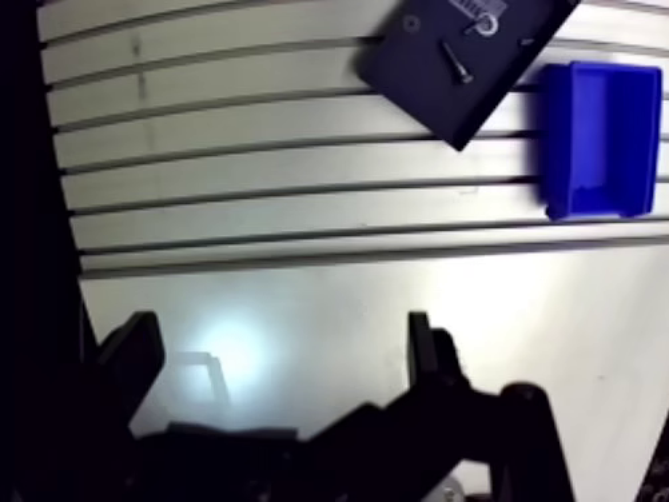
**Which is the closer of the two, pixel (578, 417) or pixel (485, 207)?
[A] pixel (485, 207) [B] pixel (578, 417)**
A

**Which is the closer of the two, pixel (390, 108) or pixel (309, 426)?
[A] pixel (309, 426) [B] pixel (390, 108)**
B

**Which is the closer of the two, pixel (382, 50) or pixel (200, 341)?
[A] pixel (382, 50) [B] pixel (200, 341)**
A

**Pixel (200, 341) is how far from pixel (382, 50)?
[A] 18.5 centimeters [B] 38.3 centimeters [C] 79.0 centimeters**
B

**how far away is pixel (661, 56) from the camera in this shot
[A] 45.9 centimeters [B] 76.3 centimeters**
A

